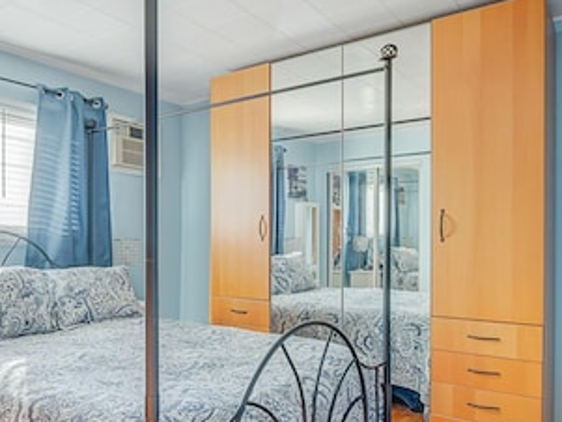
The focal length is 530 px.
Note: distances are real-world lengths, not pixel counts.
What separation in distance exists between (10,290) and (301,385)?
5.48 feet

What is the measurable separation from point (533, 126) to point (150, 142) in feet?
7.67

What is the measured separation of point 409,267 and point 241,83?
1.84 meters

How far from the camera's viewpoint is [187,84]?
4548 millimetres

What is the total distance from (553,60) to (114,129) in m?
2.93

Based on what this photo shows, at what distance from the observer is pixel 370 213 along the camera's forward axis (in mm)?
3456

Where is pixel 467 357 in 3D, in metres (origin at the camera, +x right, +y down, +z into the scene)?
(0.99, 0.82, 3.11)

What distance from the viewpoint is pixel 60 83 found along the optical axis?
3744 mm

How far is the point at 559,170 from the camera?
3.44 m

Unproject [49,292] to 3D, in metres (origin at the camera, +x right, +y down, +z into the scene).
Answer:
(-1.34, 0.47, 2.83)

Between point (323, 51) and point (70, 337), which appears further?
point (323, 51)

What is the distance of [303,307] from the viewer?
11.9ft

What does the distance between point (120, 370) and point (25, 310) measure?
0.99 metres

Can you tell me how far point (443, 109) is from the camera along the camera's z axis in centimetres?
329

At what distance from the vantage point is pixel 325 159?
12.0ft

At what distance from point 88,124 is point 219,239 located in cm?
134

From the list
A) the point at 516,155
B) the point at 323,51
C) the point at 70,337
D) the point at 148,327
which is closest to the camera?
the point at 148,327

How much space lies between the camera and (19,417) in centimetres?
158

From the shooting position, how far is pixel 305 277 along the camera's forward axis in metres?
3.69

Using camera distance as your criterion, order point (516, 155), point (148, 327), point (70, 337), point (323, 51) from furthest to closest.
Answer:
point (323, 51) → point (516, 155) → point (70, 337) → point (148, 327)

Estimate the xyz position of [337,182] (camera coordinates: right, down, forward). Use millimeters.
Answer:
(331, -177, 3592)

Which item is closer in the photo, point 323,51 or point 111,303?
point 111,303
